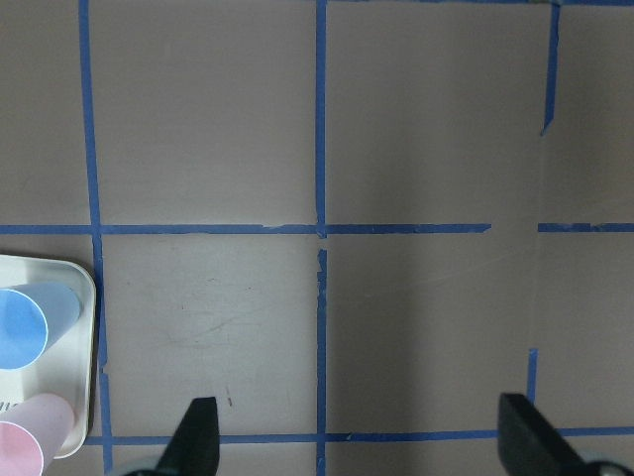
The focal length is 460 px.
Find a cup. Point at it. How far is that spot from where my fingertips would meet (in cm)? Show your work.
Where the fingertips would meet: at (355, 404), depth ≈ 16.0 cm
Cup: at (47, 312), depth ≈ 42.3 cm
Forward = object depth - fingertip depth = 42.3 - 16.0 = 26.3 cm
Right of the fingertips ≈ -26.6 cm
Down from the fingertips ≈ 1.1 cm
Distance = sqrt(forward^2 + right^2 + down^2) = sqrt(26.3^2 + (-26.6)^2 + 1.1^2) = 37.4 cm
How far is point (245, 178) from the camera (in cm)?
48.7
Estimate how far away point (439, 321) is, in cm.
51.4
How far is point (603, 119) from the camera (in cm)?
49.4
